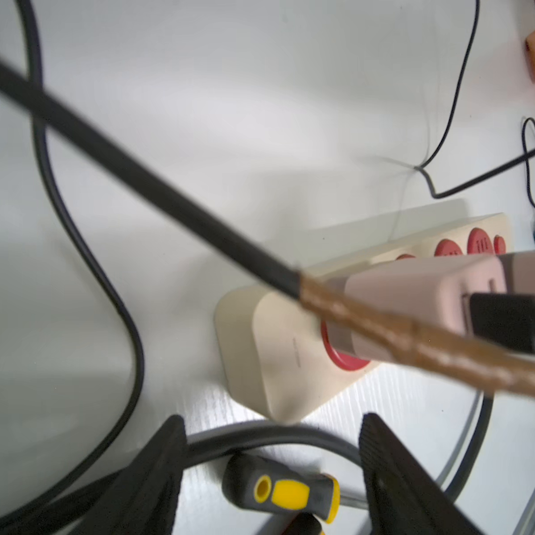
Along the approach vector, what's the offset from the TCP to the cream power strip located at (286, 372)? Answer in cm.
1.3 centimeters

